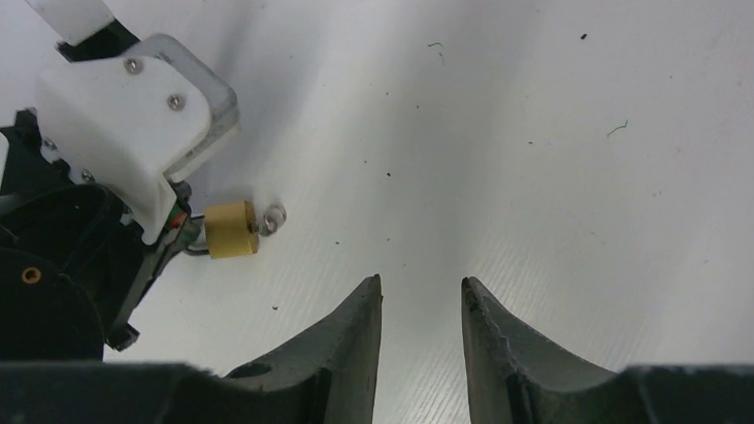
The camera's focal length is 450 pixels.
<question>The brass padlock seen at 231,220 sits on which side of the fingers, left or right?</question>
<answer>Left</answer>
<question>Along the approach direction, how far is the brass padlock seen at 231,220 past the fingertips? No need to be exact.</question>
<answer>0.12 meters</answer>
